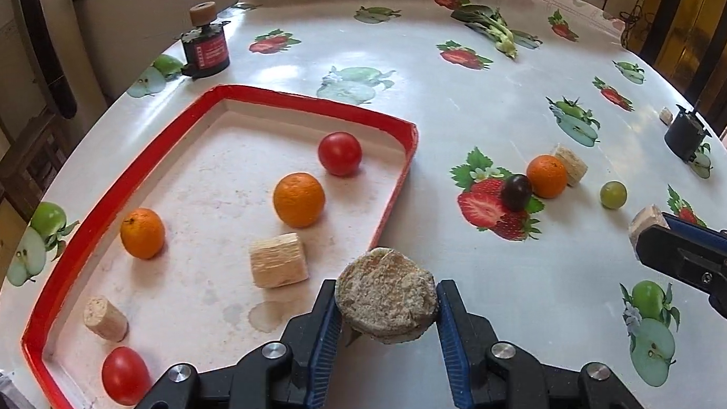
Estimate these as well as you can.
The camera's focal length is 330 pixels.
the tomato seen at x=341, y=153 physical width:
32 millimeters
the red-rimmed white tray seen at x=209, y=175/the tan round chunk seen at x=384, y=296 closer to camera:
the tan round chunk
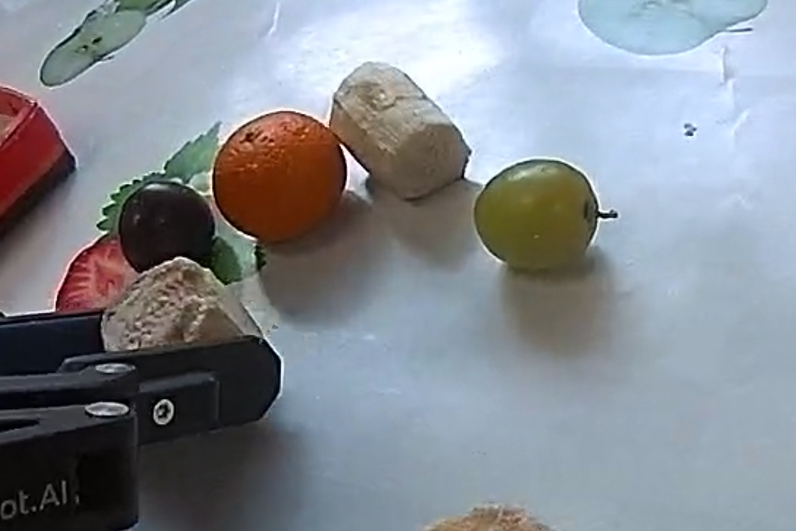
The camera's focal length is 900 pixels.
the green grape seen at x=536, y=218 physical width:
27 millimeters
